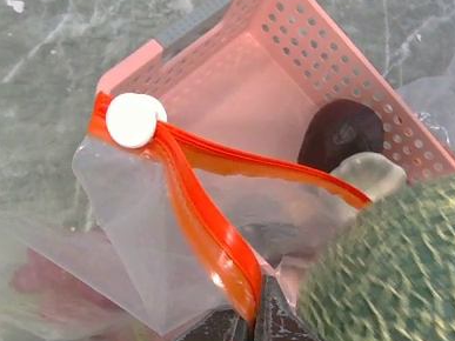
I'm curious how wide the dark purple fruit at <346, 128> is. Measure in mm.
53

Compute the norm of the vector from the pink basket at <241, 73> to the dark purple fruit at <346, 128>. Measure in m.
0.121

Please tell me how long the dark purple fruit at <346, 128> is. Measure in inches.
3.0

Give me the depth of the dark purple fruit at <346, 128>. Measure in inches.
15.9

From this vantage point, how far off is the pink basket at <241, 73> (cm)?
44.5

